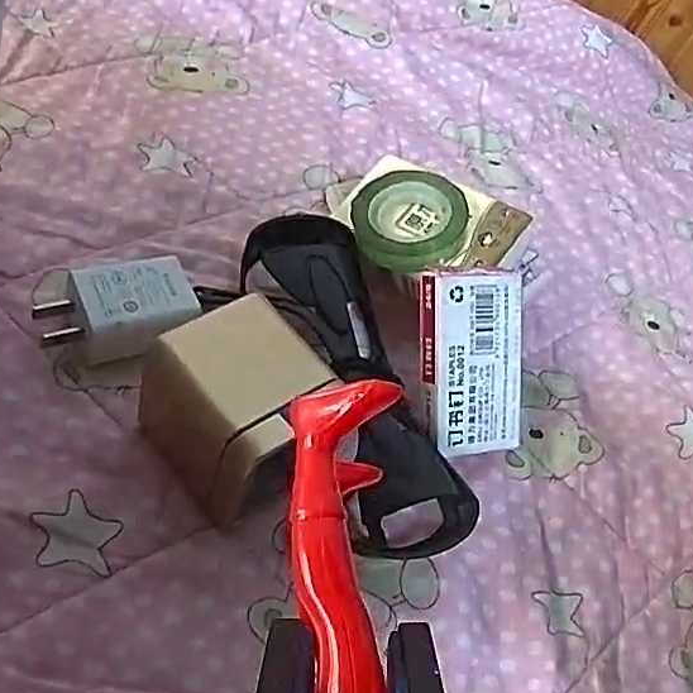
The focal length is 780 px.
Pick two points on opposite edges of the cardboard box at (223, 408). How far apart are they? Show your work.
Physical size ≈ 6.0 cm
Edge pixels: (163, 455), (306, 345)
Size in the image = √((306 - 163)² + (455 - 345)²) = 180 px
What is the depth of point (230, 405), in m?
0.23
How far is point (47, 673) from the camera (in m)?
0.21
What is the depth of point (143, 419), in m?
0.26
